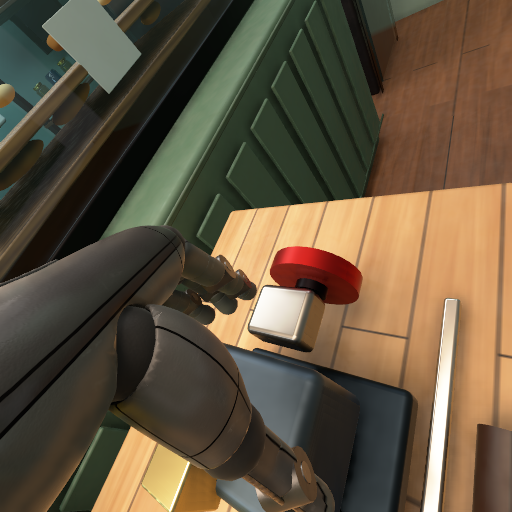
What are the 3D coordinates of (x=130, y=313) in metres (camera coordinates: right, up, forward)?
(-0.036, -0.016, 0.085)

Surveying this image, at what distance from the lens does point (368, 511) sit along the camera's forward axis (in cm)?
25.3

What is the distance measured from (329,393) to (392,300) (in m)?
0.19

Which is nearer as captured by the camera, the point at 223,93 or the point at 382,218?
the point at 382,218

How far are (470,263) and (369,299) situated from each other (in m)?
0.12

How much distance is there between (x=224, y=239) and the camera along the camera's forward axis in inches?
25.13

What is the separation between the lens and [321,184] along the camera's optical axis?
1.18 metres

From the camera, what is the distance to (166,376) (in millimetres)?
81

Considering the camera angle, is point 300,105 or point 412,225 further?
point 300,105

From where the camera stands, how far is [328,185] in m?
1.18

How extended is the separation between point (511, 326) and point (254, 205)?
24.84 inches

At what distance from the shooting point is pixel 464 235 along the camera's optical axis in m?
0.37

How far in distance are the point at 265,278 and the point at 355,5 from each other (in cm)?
188.6

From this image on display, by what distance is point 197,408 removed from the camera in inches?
3.40

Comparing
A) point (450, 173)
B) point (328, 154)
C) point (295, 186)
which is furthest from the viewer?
point (450, 173)

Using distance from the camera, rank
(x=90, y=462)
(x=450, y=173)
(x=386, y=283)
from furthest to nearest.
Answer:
(x=450, y=173)
(x=90, y=462)
(x=386, y=283)

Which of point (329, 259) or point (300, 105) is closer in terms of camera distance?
point (329, 259)

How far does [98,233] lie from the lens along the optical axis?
74.9cm

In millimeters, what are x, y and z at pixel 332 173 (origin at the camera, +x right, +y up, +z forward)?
(306, 330, 1199)

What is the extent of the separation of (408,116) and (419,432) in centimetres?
188.9

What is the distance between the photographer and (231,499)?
0.21m

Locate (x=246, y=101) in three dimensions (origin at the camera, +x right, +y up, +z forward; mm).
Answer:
(-26, 430, 834)

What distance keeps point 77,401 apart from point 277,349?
388mm
